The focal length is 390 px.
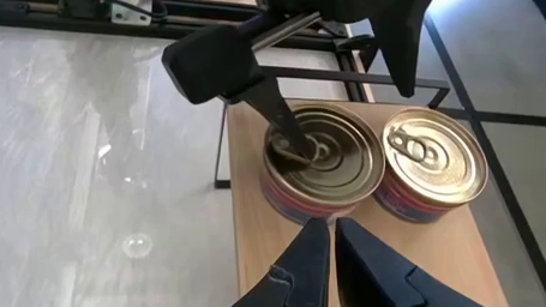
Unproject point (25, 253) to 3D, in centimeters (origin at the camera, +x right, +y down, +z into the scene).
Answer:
(-23.2, 9.5, 37.9)

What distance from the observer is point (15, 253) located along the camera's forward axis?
14.85 inches

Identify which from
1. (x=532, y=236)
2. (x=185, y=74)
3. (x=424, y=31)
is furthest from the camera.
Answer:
(x=424, y=31)

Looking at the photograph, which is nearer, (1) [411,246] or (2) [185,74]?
(2) [185,74]

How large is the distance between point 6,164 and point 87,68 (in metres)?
0.158

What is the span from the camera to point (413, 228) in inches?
11.54

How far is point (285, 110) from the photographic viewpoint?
228 mm

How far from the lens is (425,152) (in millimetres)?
278

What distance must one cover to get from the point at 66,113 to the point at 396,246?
1.326 ft

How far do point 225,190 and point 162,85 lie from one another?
0.577 feet

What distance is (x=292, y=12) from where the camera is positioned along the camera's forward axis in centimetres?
21.3

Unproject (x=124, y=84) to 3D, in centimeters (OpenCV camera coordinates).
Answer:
(-18.9, -8.7, 51.9)

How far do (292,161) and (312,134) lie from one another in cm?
2.6

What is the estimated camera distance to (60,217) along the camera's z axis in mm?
405

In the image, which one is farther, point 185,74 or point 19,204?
point 19,204

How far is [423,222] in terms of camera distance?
0.291 m

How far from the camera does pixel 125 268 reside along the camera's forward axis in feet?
1.264

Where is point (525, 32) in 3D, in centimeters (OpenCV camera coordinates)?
(166.7, -79.9, 246.4)

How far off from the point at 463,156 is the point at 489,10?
2.785 m

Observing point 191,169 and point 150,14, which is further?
point 150,14

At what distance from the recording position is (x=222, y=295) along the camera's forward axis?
0.384 m

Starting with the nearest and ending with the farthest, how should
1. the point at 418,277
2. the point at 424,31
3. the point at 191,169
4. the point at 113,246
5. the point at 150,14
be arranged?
the point at 418,277
the point at 113,246
the point at 191,169
the point at 150,14
the point at 424,31

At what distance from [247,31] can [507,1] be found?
312.3 cm
